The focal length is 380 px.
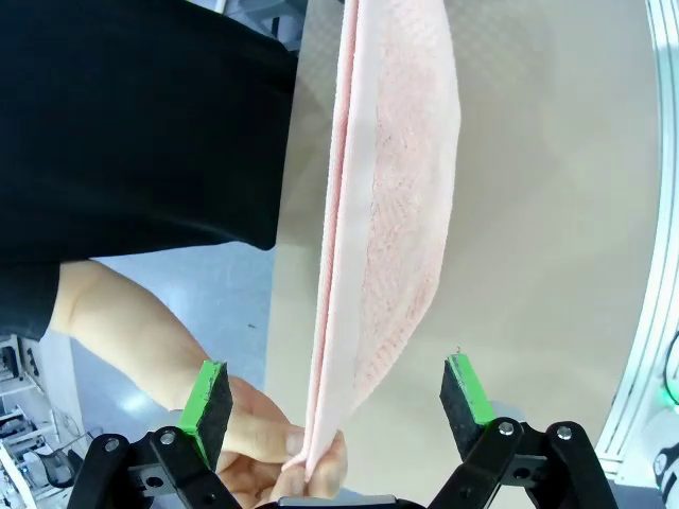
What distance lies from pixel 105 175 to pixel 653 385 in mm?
934

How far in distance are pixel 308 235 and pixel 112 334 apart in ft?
1.169

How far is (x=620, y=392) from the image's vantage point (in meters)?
0.553

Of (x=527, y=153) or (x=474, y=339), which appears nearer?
(x=527, y=153)

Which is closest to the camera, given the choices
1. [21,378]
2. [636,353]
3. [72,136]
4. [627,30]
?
[72,136]

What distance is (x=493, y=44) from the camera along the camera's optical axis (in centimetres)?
48.4

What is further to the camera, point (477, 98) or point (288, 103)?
point (288, 103)

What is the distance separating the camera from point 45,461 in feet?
6.879

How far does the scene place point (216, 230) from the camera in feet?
1.925

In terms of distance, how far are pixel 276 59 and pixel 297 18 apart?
917mm

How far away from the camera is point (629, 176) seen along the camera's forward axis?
1.373 ft

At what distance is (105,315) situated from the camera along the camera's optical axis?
15.22 inches

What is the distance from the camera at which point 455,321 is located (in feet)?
1.797

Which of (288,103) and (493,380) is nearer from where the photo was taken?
(493,380)

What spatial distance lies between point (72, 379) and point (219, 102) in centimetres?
338.4

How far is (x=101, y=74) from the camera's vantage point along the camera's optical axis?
33.9 cm

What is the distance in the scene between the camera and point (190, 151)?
1.586 feet

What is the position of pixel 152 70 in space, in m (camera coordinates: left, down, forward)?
(0.229, -0.234, 0.394)

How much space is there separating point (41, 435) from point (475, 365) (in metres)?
4.914

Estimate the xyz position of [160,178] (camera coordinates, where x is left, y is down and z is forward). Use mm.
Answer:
(231, -107, 457)

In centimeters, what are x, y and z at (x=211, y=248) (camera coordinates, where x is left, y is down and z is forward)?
(65.9, -6.4, 193.1)

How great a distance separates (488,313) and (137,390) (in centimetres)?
255.9

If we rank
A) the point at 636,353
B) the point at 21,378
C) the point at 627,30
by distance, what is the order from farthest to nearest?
the point at 21,378 > the point at 636,353 > the point at 627,30
